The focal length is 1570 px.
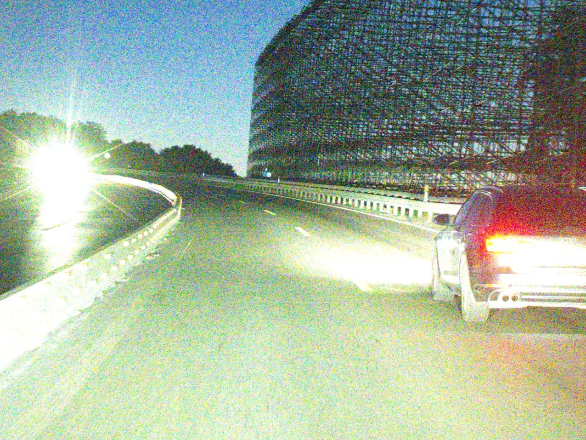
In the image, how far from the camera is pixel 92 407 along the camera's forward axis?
1059cm

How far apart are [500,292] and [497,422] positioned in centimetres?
494

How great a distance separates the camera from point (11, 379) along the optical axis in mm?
11685

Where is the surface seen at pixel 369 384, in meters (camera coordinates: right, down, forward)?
(0.57, 1.21, 11.69)

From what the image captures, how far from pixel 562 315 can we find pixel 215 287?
24.4 feet

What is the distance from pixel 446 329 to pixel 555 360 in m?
2.47

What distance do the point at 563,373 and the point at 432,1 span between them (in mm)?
66994

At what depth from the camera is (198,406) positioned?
10620 millimetres

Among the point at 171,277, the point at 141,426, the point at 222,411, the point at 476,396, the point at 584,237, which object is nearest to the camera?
the point at 141,426

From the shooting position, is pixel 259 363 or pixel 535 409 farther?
pixel 259 363

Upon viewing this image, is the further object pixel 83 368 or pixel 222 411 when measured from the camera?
pixel 83 368

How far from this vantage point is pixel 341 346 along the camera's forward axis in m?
14.3

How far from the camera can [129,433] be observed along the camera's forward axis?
9421 millimetres

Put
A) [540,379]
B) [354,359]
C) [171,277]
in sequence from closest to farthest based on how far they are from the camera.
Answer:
1. [540,379]
2. [354,359]
3. [171,277]

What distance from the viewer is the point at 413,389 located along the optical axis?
11637mm

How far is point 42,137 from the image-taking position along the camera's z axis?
262 feet

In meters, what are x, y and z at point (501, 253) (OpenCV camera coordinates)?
(1.94, 0.31, 14.68)

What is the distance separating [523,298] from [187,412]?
5245 millimetres

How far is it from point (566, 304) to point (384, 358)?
2104mm

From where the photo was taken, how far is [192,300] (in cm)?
1924

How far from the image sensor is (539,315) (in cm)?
1472

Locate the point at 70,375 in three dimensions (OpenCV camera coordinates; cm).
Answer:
(-171, 118, 1213)

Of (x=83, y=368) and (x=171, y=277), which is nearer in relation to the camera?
(x=83, y=368)
